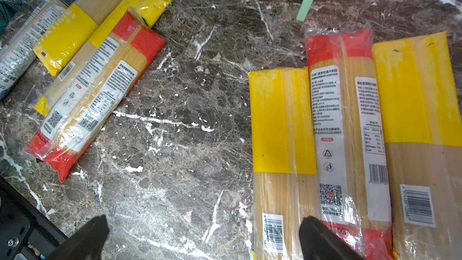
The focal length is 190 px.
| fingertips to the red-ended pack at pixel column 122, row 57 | 31.7 centimeters |
